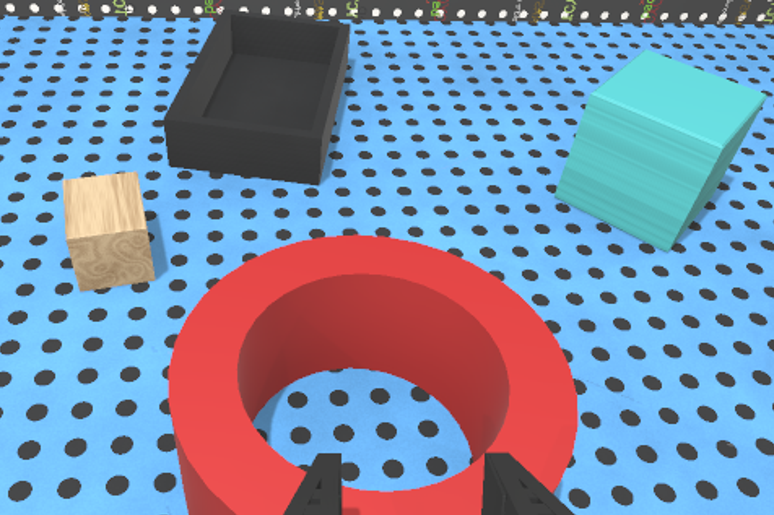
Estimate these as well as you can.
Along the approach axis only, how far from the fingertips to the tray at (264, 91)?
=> 27.2 centimetres.
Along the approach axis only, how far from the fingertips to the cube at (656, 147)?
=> 17.1 centimetres.
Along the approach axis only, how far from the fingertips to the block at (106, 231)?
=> 13.0 centimetres.
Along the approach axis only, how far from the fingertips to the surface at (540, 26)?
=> 37.0 centimetres.
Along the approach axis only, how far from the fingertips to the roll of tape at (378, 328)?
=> 10.4 centimetres.
